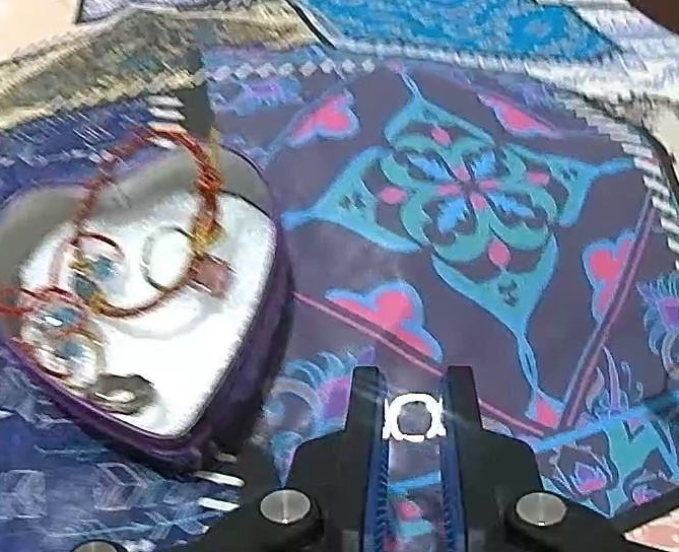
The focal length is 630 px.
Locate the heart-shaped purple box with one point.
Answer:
[152, 288]

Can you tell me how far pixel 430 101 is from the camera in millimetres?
275

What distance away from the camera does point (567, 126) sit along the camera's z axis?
27.9cm

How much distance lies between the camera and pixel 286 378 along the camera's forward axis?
202mm

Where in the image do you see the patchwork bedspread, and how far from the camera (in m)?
(467, 207), 0.231 m

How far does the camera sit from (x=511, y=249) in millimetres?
225

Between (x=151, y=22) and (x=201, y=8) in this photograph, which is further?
(x=201, y=8)

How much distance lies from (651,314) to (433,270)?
0.303 ft

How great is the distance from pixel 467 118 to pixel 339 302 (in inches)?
4.46

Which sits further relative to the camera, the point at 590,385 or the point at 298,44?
the point at 298,44

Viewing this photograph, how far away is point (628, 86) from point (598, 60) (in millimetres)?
92

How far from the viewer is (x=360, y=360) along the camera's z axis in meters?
0.21

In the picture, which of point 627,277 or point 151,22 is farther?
point 151,22

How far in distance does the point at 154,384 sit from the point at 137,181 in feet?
0.24

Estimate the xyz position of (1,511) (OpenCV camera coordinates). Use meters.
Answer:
(-0.106, 0.074, 0.163)

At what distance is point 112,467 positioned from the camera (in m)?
0.18

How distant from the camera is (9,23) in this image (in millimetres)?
419

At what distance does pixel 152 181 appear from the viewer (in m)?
0.20

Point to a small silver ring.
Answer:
(413, 422)

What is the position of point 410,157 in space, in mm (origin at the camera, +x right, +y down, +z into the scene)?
(28, -47, 244)
